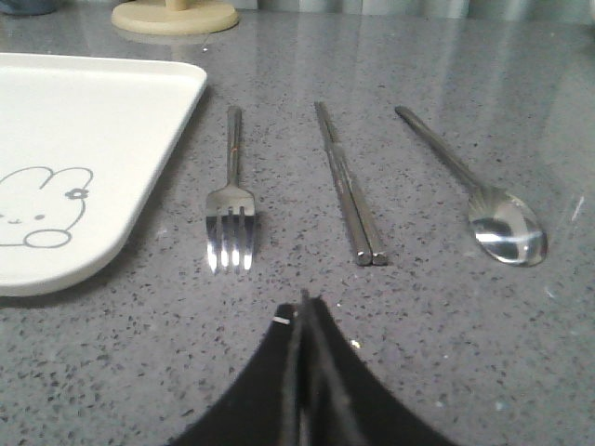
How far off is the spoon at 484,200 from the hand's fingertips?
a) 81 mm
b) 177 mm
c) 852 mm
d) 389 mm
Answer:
b
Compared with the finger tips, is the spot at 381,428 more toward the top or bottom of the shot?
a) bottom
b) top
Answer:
a
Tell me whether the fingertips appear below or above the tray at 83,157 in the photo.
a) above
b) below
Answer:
b
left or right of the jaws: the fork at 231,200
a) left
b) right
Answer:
a
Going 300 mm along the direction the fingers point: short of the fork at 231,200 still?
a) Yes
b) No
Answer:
b
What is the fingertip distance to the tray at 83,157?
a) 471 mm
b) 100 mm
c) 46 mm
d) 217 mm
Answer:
d
